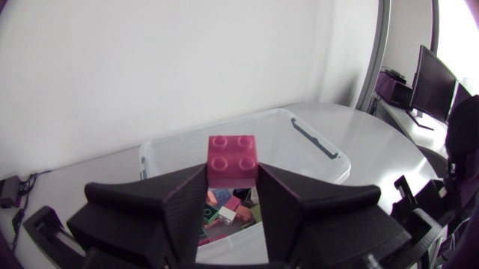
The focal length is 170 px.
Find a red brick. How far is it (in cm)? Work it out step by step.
Pixel: (233, 158)
Endpoints: (232, 135), (232, 188)
Apparent span = 188 - 135 = 53 px
Physical span ≈ 3.5 cm
Distance = focal length * physical span / apparent span = 170 * 3.5 / 53 = 11.2 cm
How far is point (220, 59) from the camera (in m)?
0.49
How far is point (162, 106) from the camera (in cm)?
47.3
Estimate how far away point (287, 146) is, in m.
0.34
